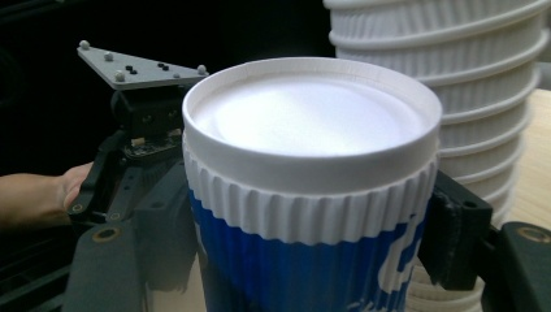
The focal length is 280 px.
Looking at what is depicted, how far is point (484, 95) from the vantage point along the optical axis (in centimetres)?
10.2

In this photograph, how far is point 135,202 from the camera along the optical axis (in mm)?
165

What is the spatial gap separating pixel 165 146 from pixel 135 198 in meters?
0.048

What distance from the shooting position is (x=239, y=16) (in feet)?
3.725

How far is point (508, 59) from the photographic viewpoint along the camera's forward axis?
97 mm

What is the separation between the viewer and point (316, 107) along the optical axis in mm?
76

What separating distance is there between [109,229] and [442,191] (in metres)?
0.086

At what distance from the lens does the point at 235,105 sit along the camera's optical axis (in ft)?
0.251

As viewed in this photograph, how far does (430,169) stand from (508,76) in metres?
0.071

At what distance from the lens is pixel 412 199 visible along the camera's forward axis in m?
0.059

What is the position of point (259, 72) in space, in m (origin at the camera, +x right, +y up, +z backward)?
(-0.005, 0.027, -0.091)

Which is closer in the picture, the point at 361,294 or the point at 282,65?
the point at 361,294

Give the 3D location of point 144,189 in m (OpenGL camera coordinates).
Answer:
(-0.083, -0.021, -0.179)

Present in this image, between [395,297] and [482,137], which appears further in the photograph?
[482,137]

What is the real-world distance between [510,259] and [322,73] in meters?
0.069

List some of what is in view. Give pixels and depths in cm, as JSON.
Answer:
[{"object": "single upside-down cup", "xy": [306, 195], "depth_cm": 5.2}]

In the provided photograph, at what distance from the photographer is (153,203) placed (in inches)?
2.93

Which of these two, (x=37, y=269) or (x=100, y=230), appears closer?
(x=100, y=230)
